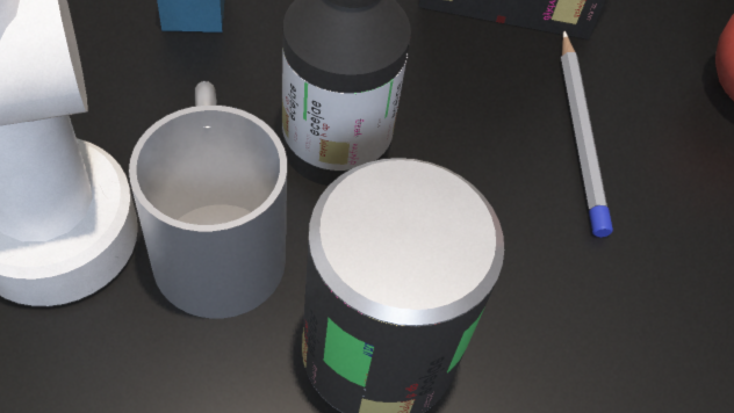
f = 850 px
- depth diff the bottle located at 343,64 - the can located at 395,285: 82 millimeters
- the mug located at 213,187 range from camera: 429 millimeters
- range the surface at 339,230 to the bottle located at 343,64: 102 millimeters
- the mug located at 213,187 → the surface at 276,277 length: 58 millimeters
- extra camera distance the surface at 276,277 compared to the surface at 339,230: 100 millimeters
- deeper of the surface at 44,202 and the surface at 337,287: the surface at 44,202
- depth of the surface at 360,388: 355 millimeters
